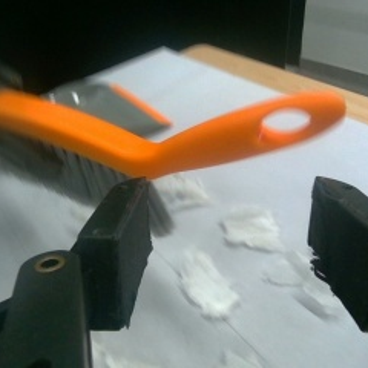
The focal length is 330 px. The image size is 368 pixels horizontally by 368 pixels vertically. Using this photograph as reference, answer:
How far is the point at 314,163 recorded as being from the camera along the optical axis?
1.172 feet

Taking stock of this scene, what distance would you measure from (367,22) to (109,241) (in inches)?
64.90

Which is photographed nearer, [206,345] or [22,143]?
[22,143]

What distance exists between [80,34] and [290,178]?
712 mm

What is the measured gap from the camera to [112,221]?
0.076 meters

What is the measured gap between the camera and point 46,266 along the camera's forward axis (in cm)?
7.0

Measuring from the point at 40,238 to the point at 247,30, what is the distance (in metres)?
1.105

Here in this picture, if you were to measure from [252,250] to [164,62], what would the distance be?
0.436 m

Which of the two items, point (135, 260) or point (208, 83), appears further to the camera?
point (208, 83)

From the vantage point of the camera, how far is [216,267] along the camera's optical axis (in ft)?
0.915

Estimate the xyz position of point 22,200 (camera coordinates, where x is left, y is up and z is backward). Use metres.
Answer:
(0.179, -0.018, -0.379)

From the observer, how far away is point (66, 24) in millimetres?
802

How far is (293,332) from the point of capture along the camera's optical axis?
9.14 inches

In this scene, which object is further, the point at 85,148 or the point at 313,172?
the point at 313,172

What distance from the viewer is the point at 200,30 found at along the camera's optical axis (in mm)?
1042

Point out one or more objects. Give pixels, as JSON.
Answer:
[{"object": "brush bristles", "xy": [83, 177]}]

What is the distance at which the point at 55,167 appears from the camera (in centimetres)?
21.2

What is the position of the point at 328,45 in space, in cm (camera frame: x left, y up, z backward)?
(-67.9, 64.9, -151.9)
